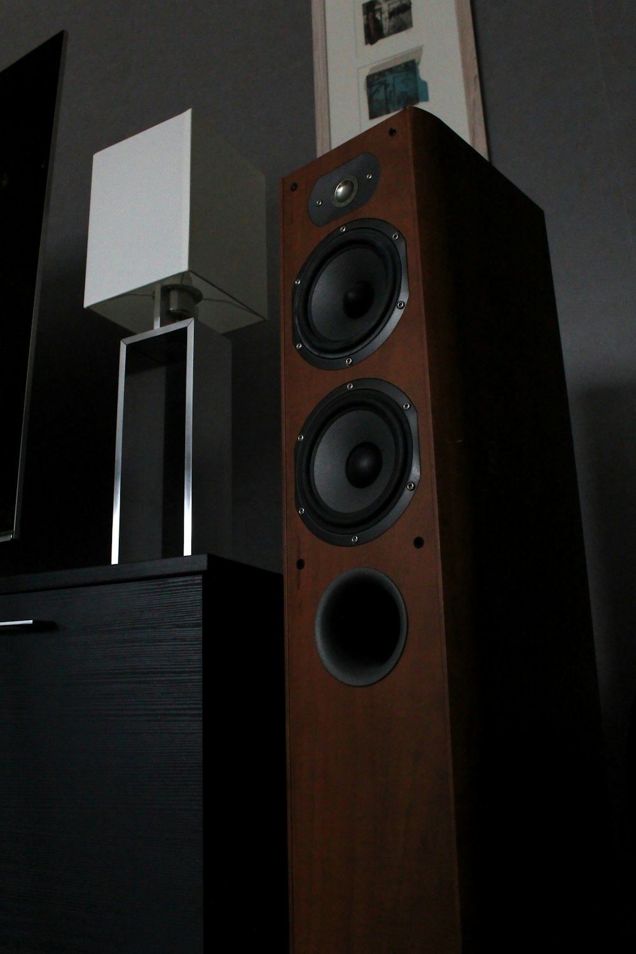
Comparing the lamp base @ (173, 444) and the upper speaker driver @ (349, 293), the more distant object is the lamp base.
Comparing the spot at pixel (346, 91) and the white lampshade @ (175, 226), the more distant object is the spot at pixel (346, 91).
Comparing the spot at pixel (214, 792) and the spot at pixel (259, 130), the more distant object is the spot at pixel (259, 130).
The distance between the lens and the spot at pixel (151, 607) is 1.33 meters.
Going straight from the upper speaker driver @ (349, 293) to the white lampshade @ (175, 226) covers 0.42 meters.
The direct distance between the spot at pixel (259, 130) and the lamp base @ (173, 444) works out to 0.67 meters.
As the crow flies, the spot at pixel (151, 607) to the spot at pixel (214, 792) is 0.20 meters.
